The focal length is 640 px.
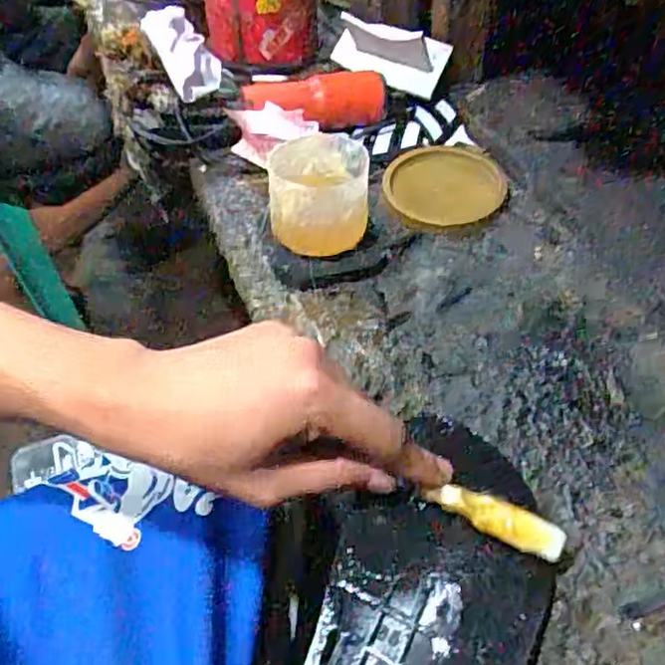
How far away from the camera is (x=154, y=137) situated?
0.544m

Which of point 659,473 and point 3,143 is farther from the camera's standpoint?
point 3,143

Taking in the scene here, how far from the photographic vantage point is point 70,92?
0.897m

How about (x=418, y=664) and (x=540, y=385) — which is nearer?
(x=418, y=664)

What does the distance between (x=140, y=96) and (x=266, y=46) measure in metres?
0.122

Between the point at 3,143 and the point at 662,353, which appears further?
the point at 3,143

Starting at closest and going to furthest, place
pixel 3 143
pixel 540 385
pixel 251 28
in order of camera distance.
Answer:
pixel 540 385, pixel 251 28, pixel 3 143

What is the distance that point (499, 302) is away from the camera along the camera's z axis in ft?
1.421

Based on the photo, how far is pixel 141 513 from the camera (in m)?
0.417

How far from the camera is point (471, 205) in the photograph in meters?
0.495

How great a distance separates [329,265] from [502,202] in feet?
0.491

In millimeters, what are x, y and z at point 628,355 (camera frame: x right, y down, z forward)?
(181, 14, 393)

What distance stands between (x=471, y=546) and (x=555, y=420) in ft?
0.335

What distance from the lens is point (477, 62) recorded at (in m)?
0.540

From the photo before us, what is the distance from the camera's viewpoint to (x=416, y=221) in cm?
48.8

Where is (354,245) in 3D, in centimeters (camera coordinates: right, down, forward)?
(1.6, -6.1, 44.9)

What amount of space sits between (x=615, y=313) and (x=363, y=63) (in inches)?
12.69

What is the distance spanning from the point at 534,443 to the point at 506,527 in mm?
71

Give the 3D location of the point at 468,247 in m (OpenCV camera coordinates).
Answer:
(0.099, -0.062, 0.467)

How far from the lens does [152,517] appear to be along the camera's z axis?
418 millimetres

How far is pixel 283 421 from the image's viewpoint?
0.276 metres

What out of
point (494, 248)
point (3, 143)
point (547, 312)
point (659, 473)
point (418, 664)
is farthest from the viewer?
point (3, 143)

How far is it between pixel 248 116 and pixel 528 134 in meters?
0.227
